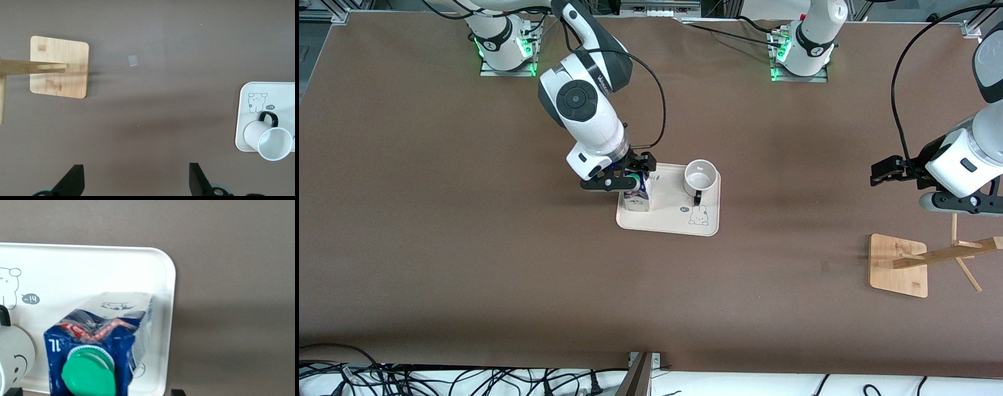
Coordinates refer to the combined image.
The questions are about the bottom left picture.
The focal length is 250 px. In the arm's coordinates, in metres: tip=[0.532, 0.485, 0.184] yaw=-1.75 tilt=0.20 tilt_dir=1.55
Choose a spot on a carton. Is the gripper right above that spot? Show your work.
Carton: pixel (98, 369)
Going straight down, the gripper lands at: (99, 395)
Offset right in the image ≈ 0.004 m
Offset up in the image ≈ 0.024 m
Image right, in the arm's axes = (cos(yaw), sin(yaw)) = (cos(-1.75), sin(-1.75)) = (-0.178, -0.984)
Image up, in the arm's axes = (-sin(yaw), cos(yaw)) = (0.984, -0.178)
Move = offset right × image right + offset up × image up = 0.004 × (-0.178, -0.984) + 0.024 × (0.984, -0.178) = (0.023, -0.008) m
Goal = tip + move = (0.532, 0.485) + (0.023, -0.008) = (0.555, 0.477) m
Distance to move = √(0.023² + (-0.008)²) = 0.024 m
Lined up (within 0.02 m)? 0.024 ≥ 0.02, so no
